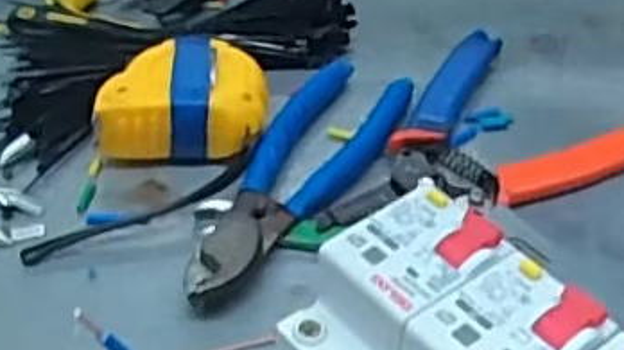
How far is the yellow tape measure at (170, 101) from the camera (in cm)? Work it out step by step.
Edge pixels: (93, 103), (269, 103)
Physical size across the line of sight: about 8.0 cm
Size in the image = 269 - 93 = 176 px
Focal length: about 1000 px
Depth = focal length * physical size / size in the image = 1000 * 8.0 / 176 = 45.5 cm
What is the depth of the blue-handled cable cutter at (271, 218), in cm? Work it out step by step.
Edge pixels: (186, 292), (409, 78)
Physical size across the line of sight: about 13.1 cm
Size in the image = sqrt((409 - 186)^2 + (292 - 78)^2) = 309 px
Depth = focal length * physical size / size in the image = 1000 * 13.1 / 309 = 42.4 cm
